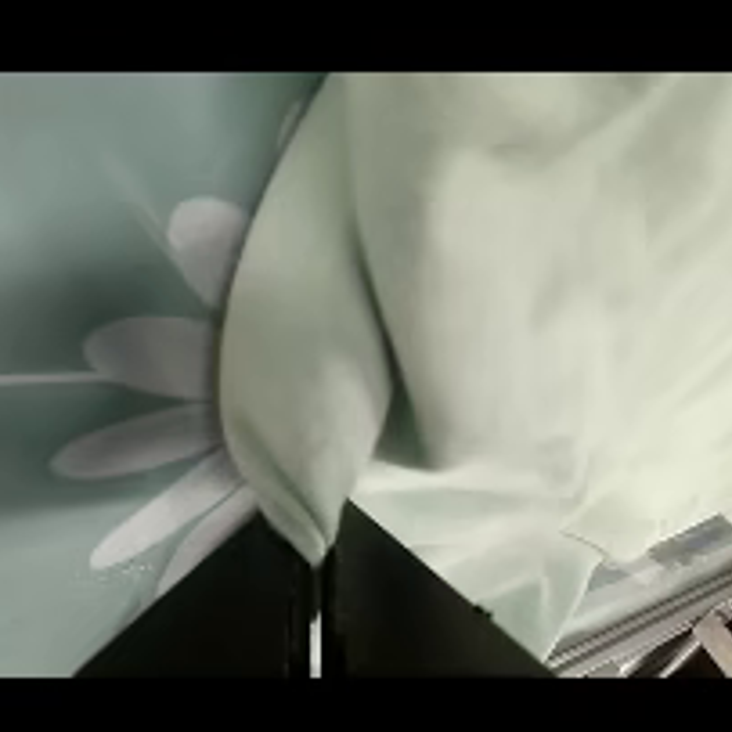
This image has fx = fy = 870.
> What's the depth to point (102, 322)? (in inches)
4.9
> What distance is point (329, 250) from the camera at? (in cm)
14.0
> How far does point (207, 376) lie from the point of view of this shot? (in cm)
14.6
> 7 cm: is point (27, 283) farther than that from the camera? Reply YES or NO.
YES
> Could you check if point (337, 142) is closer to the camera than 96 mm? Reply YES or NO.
NO
